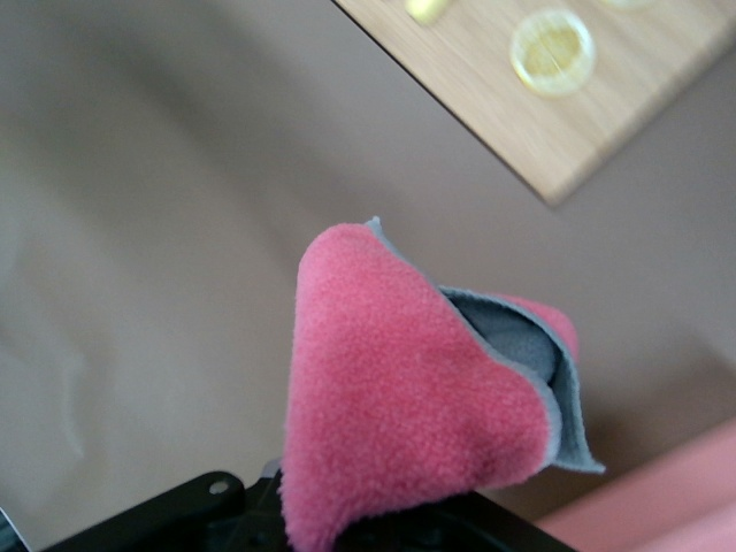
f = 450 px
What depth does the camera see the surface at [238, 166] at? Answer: 474mm.
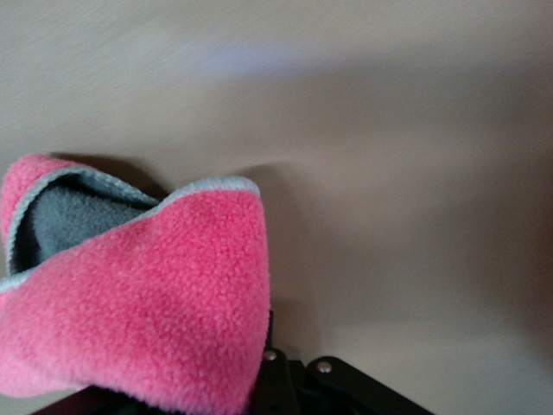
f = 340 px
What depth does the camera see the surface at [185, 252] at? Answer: 107mm.
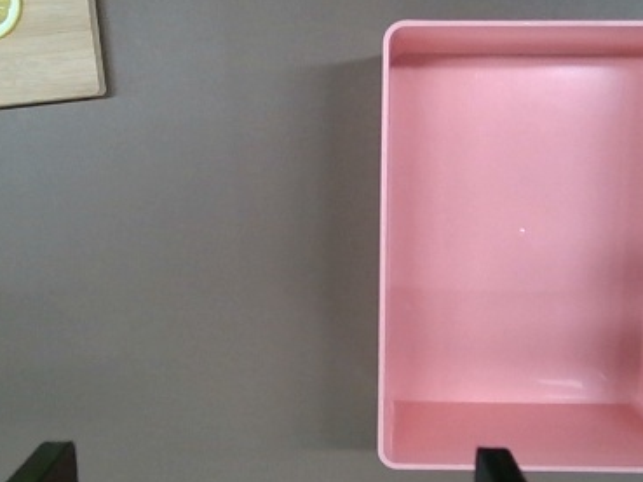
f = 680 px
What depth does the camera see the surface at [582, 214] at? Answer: 558mm.
